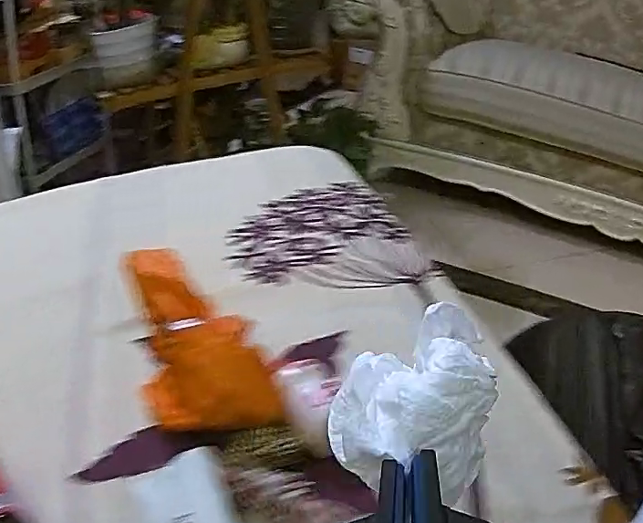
farther from camera (the spot at (x=300, y=79) vs the spot at (x=490, y=384)): The spot at (x=300, y=79)
distance from camera to the orange wrapper: 184mm
crumpled white tissue in frame: Yes
Distance (the spot at (x=573, y=237), the spot at (x=311, y=355)): 1495mm
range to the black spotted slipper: Not found
